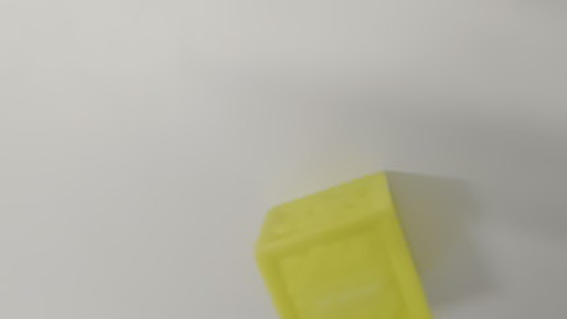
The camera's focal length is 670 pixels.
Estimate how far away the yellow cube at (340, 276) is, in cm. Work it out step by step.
True span ≈ 5.3 cm
Edges: (272, 298), (410, 254)
Span in pixels = √((410 − 272)² + (298 − 254)²) = 145 px
Depth = focal length × true span / span in pixels = 670 × 5.3 / 145 = 24.5 cm
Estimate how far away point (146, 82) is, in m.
0.275
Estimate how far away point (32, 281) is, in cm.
29.8
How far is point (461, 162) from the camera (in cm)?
28.2
